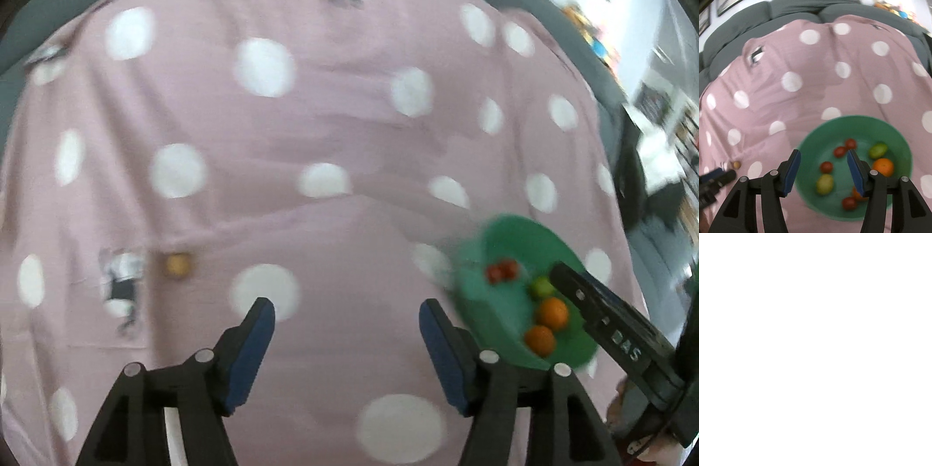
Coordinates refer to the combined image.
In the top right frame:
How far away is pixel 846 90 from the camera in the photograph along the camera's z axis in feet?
1.24

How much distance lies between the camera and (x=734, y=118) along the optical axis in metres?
0.35

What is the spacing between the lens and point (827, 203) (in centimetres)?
15.3

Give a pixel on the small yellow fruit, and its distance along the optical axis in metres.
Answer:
(736, 163), 0.296 metres

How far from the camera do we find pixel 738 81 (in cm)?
31.0

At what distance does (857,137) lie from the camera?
0.24 metres

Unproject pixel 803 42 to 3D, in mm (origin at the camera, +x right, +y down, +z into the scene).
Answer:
(-44, -246, 306)

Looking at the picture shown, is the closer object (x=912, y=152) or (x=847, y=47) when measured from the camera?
(x=912, y=152)

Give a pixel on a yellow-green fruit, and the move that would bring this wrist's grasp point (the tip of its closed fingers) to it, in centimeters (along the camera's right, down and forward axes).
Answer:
(825, 183), offset (0.3, 7.5, 4.4)

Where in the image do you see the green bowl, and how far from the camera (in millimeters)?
[861,119], 221 millimeters

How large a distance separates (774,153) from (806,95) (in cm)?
21.4

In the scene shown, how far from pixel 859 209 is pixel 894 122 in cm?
25.4

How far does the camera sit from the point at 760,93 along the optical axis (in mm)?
333

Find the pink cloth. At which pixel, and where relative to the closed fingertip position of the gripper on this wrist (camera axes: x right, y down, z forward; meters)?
(807,71), offset (-0.039, -0.192, 0.218)

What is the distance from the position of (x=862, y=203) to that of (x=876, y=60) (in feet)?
1.37

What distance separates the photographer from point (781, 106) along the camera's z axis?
0.37 meters

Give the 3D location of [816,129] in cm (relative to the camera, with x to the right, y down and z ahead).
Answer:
(0.2, 2.6, 22.3)

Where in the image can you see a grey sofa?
(789, 10)

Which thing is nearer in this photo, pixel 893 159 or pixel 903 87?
pixel 893 159

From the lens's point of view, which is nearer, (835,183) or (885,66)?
(835,183)

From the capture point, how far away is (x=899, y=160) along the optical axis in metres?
0.14

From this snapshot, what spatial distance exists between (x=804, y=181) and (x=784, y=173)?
121mm
